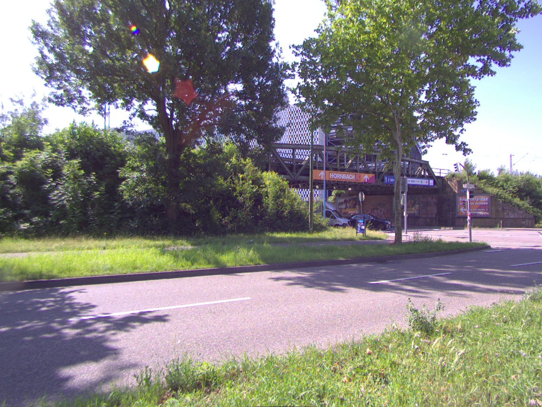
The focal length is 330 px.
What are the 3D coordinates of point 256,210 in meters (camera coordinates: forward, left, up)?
(23.02, 1.01, -0.50)

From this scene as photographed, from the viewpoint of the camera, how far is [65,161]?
2144 cm

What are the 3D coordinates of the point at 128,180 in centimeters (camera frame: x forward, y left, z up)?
(2005, 842, 127)

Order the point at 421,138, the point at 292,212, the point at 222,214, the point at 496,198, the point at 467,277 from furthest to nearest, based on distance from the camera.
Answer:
the point at 496,198
the point at 292,212
the point at 222,214
the point at 421,138
the point at 467,277

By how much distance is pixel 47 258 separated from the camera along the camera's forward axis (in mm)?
8756

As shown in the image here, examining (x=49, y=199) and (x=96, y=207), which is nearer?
(x=49, y=199)

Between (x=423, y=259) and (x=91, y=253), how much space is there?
10666mm

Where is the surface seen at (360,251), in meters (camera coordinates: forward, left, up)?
(12.10, -3.29, -1.69)

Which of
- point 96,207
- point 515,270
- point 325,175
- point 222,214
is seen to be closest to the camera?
point 515,270

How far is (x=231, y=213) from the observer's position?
22430 mm

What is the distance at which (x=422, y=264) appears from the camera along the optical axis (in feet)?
33.4

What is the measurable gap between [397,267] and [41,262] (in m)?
9.38

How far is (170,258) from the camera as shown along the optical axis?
933 cm

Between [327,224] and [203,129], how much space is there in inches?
474

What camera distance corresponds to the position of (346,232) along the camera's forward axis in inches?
856

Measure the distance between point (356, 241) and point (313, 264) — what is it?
6.51 m

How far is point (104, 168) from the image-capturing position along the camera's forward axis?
2192 cm

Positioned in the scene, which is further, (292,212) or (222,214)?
(292,212)

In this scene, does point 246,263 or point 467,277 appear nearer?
point 467,277

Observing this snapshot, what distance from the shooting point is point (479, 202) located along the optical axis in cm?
4220

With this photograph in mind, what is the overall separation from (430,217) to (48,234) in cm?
4320

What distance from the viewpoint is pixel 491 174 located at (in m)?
45.9

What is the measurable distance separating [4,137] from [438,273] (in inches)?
1026
